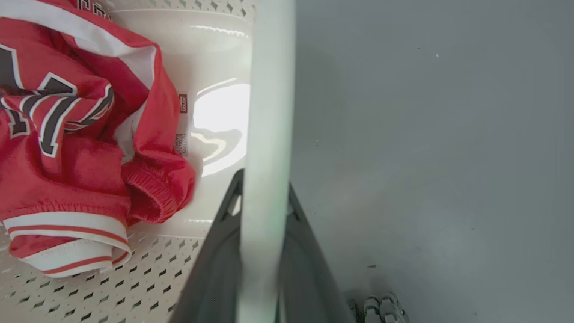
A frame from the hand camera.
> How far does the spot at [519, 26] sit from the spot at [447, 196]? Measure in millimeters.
I'd say 233 millimeters.
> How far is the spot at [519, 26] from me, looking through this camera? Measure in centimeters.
It's about 39.1 centimeters away.
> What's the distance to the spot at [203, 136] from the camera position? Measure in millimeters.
267 millimeters or so.
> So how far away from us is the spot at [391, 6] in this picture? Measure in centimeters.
About 40.6 centimeters.
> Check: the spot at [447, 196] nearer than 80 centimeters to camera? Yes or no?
Yes
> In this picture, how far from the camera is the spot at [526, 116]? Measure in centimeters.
41.0 centimeters from the camera.
